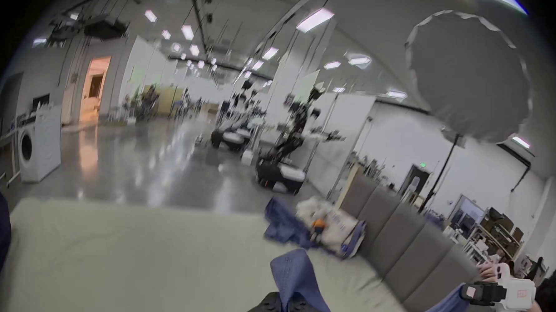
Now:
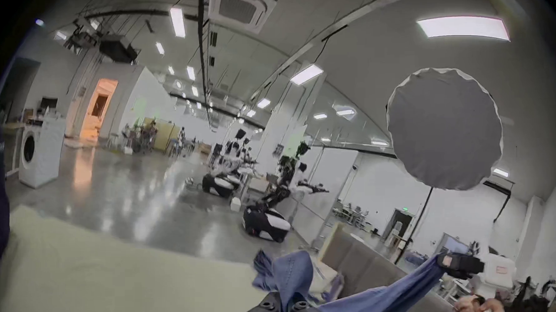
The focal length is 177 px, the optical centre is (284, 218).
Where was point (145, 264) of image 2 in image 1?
[145, 223]
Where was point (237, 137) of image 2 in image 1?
[243, 87]
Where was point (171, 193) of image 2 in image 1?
[181, 155]
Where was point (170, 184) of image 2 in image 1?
[180, 147]
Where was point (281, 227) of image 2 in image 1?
[295, 178]
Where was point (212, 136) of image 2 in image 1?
[218, 94]
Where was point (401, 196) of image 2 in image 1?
[418, 151]
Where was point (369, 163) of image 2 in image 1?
[385, 115]
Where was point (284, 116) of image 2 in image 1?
[293, 66]
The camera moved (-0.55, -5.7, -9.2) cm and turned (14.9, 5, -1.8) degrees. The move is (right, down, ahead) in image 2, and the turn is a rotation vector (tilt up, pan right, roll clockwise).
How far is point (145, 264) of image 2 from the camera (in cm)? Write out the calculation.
Match in image 1: (145, 223)
Lens distortion: too large to triangulate
Estimated depth ≈ 56.0 cm
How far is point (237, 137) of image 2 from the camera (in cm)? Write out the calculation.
Match in image 1: (243, 87)
Lens distortion: too large to triangulate
Estimated depth ≈ 354.3 cm
